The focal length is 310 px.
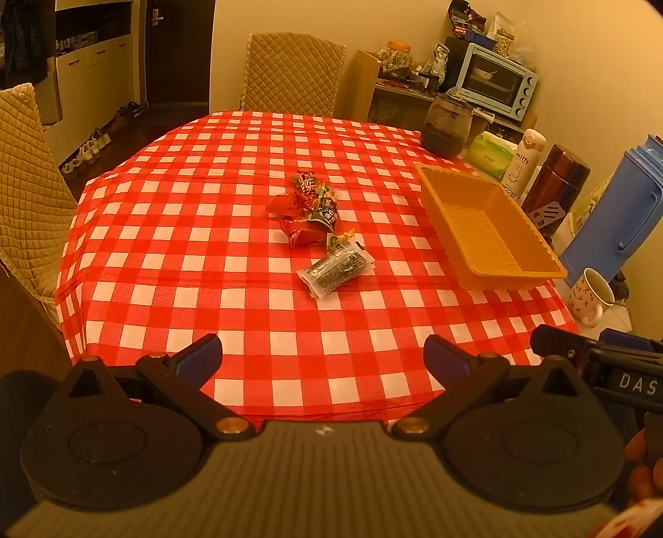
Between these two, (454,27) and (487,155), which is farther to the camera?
(454,27)

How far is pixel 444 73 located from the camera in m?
1.233

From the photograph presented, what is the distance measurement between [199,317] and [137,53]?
3264 mm

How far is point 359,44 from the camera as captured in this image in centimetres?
126.6

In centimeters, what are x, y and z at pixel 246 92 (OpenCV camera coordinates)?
(-33.6, -74.5, 119.5)

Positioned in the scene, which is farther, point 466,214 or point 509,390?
point 466,214

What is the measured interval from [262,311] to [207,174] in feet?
0.991

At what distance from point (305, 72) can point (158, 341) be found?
1.289 meters

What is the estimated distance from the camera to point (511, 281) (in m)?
0.390

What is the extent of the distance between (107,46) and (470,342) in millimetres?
3068

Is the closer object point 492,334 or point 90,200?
point 492,334

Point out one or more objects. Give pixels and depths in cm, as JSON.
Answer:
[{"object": "snacks", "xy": [309, 207], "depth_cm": 46.1}]

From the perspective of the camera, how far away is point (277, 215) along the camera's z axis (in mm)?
458

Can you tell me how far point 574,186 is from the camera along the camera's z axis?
50.7cm

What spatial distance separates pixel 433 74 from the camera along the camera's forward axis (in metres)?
1.231

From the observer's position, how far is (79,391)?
0.065 metres

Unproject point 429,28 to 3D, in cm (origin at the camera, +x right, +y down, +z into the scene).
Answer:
(55.3, -121.1, 120.0)

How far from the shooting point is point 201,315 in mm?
318
